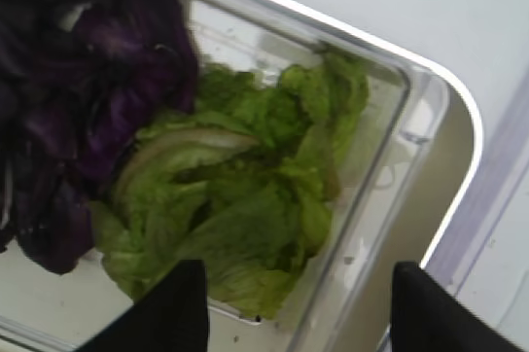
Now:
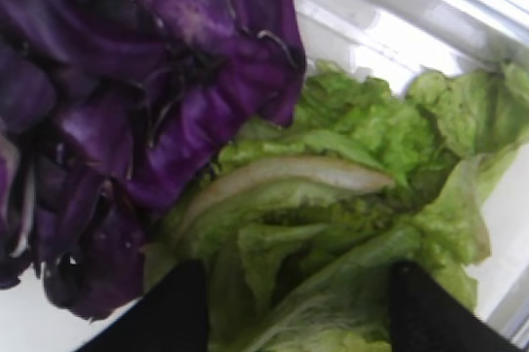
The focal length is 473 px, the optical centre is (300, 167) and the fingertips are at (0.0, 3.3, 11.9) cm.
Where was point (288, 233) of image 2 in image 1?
[190, 187]
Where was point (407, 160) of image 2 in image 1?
[282, 132]
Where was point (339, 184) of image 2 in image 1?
[217, 145]
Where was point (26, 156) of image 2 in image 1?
[3, 150]
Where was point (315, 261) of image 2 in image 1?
[216, 210]
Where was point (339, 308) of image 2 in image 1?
[230, 245]
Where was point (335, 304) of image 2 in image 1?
[226, 242]
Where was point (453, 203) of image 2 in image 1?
[308, 156]
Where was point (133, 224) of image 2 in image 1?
[81, 190]
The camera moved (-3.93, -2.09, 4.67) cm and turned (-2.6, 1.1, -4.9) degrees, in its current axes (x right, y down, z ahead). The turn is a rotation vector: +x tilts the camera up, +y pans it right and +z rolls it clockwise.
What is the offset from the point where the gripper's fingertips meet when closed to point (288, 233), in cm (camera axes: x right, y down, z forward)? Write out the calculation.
Match in image 1: (190, 187)
Lens distortion: small
With the camera's turn undone = (190, 187) rotated by (2.6, -1.1, 4.9) degrees = (180, 156)
Parallax in x = 180 - 288 = -108 px
Pixels from centre = 180 - 300 = -120 px
Depth = (focal length × move right - pixels from centre × move ahead) / parallax = (473 × (-3.93) - (-120) × 4.67) / (-108) = (-1858.89 - (-560.4)) / (-108) = -1298.49 / (-108) = 12.0 cm
Right of the camera = (x - centre x) × depth / focal length = (288 - 300) × 12.0 / 473 = -0.3 cm
Down from the camera = (y - centre y) × depth / focal length = (233 - 167) × 12.0 / 473 = 1.7 cm
From the fingertips = (right, down, depth) - fingertips = (-0.3, 1.7, 12.0) - (0.0, 3.3, 11.9) = (-0.3, -1.6, 0.1) cm
Between the fingers? maybe
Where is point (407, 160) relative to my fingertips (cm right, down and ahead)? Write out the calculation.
Match in image 1: (282, 132)
Lens distortion: small
With the camera's turn undone = (282, 132) rotated by (2.6, -1.1, 4.9) degrees = (277, 109)
Parallax in x = 277 - 407 = -130 px
Pixels from centre = 277 - 300 = -23 px
Depth = (focal length × move right - pixels from centre × move ahead) / parallax = (473 × (-3.93) - (-23) × 4.67) / (-130) = (-1858.89 - (-107.41)) / (-130) = -1751.48 / (-130) = 13.5 cm
Right of the camera = (x - centre x) × depth / focal length = (407 - 300) × 13.5 / 473 = 3.1 cm
Down from the camera = (y - centre y) × depth / focal length = (160 - 167) × 13.5 / 473 = -0.2 cm
From the fingertips = (right, down, depth) - fingertips = (3.1, -0.2, 13.5) - (0.0, 3.3, 11.9) = (3.1, -3.5, 1.6) cm
Between the fingers? no
